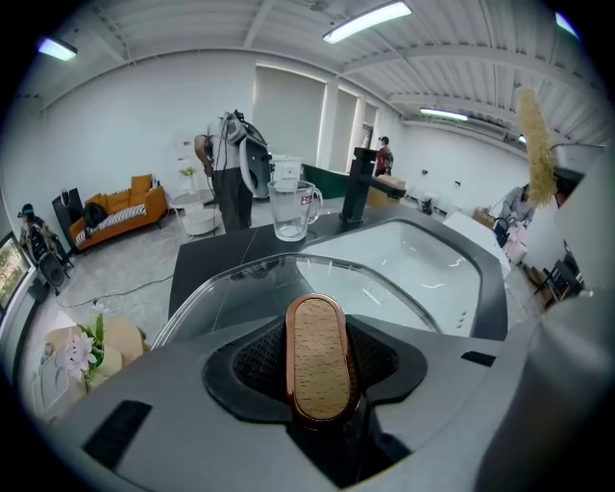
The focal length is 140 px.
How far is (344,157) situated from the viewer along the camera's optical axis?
11.008 ft

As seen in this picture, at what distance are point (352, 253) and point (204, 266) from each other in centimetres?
27.7

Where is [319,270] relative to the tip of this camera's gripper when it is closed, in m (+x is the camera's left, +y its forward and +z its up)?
(-0.003, 0.114, 0.012)

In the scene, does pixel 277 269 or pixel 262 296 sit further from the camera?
pixel 277 269

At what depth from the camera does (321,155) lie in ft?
9.881

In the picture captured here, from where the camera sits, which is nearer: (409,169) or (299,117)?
(299,117)

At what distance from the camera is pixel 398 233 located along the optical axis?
16.21 inches

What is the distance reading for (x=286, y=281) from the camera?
20.5 cm

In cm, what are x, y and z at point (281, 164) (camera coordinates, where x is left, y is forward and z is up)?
(51.6, 219.8, 130.5)

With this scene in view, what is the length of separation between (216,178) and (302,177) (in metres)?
2.129

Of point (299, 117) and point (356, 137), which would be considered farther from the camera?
point (356, 137)

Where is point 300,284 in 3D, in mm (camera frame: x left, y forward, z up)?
(18, 204, -59)

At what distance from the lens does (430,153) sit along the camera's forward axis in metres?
3.220

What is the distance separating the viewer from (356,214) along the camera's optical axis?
14.19 inches

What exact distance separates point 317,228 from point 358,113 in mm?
4198

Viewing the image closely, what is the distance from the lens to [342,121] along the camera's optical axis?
2.785 metres

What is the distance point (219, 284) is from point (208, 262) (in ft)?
0.196

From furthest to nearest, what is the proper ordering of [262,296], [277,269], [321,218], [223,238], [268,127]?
[268,127]
[321,218]
[223,238]
[277,269]
[262,296]

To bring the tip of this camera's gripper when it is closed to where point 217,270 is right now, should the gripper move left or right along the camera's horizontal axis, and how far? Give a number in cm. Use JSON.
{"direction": "left", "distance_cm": 15.1}

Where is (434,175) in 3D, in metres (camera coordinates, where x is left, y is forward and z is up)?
(-3.643, 3.355, 2.053)

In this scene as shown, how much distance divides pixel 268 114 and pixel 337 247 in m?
3.020

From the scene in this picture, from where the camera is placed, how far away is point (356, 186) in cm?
32.4

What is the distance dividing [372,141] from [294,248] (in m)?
4.640

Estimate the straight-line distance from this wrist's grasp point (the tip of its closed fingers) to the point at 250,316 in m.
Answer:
0.102

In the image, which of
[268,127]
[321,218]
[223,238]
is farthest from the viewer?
[268,127]

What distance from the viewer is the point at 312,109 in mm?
2361

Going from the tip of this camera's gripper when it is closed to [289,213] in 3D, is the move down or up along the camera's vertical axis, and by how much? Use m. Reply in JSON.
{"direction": "up", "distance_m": 0.103}
